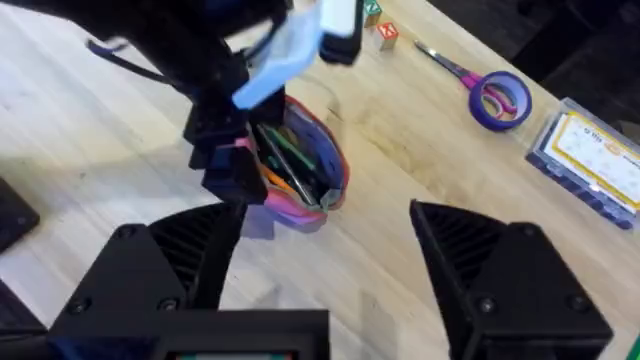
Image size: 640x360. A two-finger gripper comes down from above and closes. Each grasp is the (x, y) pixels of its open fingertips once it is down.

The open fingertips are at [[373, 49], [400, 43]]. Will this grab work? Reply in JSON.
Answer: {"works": true}

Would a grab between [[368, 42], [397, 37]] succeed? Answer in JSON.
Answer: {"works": true}

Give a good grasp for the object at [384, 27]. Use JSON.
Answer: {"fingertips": [[362, 43], [403, 38]]}

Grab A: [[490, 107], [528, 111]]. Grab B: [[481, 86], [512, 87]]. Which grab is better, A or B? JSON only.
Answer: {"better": "A", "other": "finger_hits_object"}

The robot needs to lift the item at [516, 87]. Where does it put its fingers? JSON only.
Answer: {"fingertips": [[469, 76], [495, 110]]}

